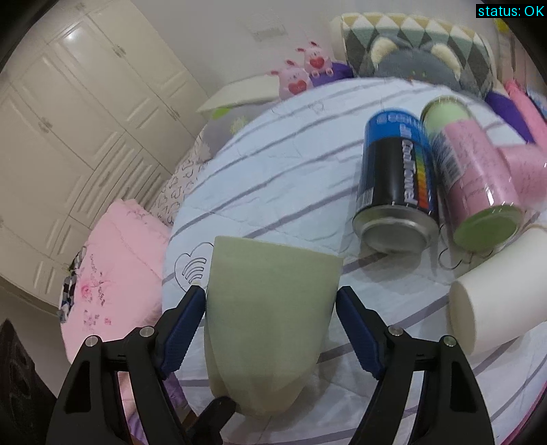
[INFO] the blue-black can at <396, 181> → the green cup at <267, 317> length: 10.9 cm
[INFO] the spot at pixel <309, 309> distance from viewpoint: 10.4 cm
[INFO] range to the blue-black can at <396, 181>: 10.9 cm
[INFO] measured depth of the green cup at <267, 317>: 10.2 cm
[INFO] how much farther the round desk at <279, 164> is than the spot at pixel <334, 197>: 5.2 cm
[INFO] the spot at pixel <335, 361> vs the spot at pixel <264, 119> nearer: the spot at pixel <335, 361>
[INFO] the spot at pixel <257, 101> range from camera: 97.8 cm
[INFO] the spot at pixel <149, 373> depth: 5.0 cm
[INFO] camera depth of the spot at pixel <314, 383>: 12.3 cm
